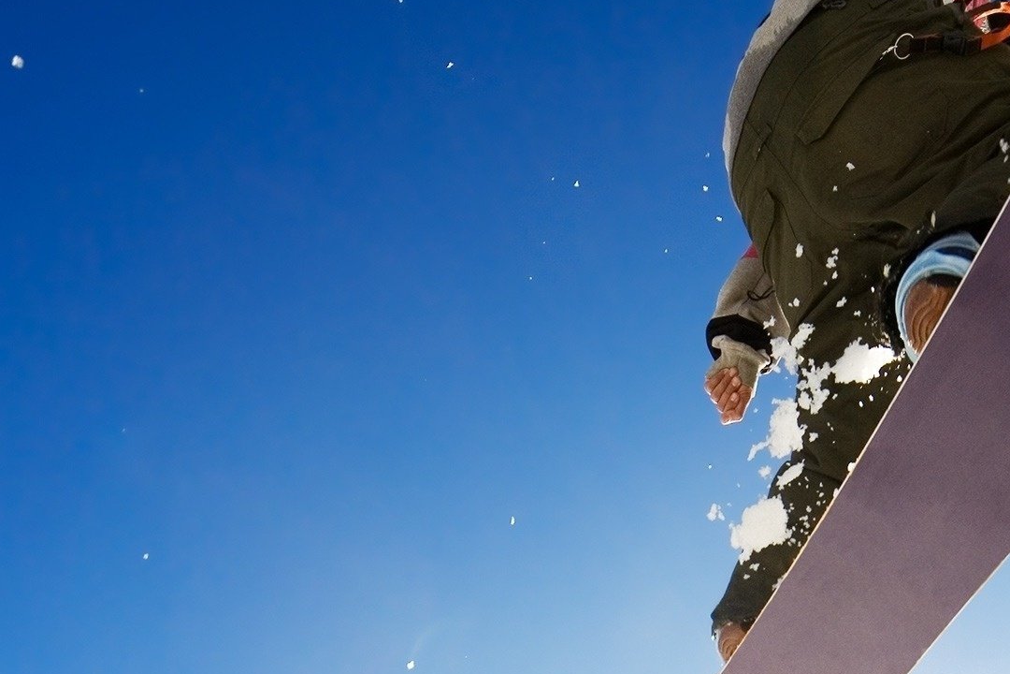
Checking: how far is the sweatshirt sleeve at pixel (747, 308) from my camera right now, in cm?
approximately 172.2 centimetres
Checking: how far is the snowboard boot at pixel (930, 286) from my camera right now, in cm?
approximately 113.5 centimetres
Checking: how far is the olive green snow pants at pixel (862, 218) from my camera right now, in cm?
approximately 127.7 centimetres
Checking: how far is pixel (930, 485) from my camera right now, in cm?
approximately 122.7 centimetres
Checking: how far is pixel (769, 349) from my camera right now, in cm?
approximately 170.8 centimetres
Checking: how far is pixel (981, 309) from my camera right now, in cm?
approximately 110.1 centimetres
